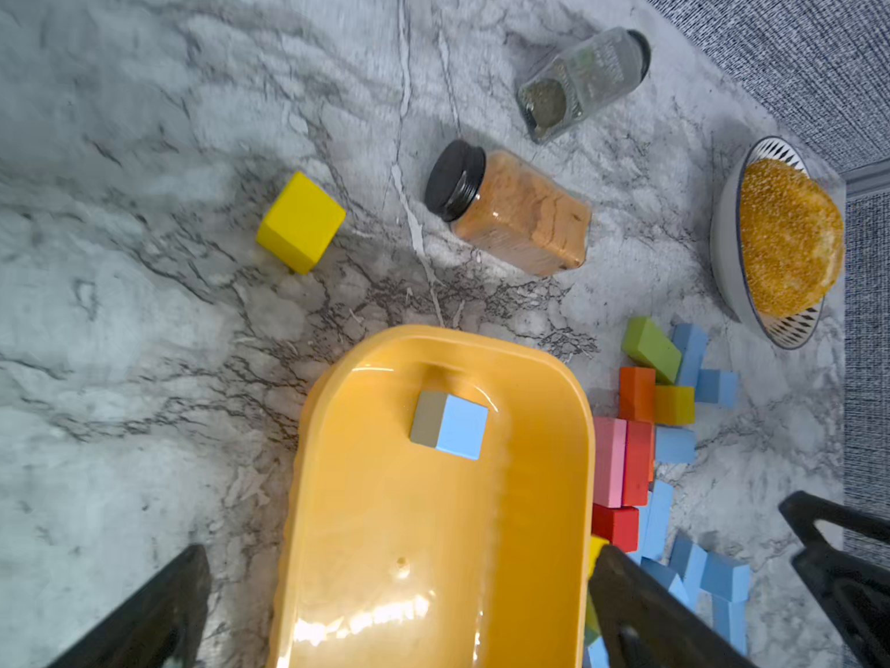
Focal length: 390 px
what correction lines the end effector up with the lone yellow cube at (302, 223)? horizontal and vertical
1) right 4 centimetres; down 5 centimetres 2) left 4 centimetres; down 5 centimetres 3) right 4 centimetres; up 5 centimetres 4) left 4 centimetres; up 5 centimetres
4
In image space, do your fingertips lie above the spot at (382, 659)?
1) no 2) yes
2
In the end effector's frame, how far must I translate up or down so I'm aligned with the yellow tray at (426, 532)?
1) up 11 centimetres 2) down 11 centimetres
2
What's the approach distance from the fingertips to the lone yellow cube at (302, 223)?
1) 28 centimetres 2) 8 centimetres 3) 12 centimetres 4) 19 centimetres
3
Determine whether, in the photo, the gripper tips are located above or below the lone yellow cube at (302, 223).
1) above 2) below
2
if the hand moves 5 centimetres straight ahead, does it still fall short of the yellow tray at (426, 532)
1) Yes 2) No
1
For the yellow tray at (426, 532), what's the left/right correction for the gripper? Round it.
right 2 centimetres
